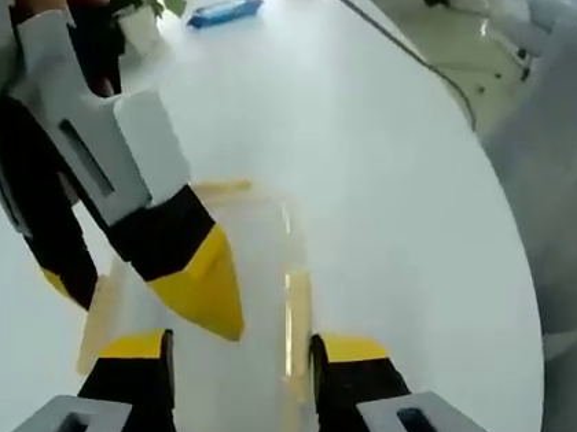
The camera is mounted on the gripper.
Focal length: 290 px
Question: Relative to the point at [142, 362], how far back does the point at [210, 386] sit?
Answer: 9.7 centimeters

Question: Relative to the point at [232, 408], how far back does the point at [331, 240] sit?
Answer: 6.3 centimeters

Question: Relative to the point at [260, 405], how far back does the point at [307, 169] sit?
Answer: 10.5 centimeters

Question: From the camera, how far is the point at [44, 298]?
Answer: 21.0 centimeters

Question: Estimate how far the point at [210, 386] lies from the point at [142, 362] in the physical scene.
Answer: 12.0 centimeters

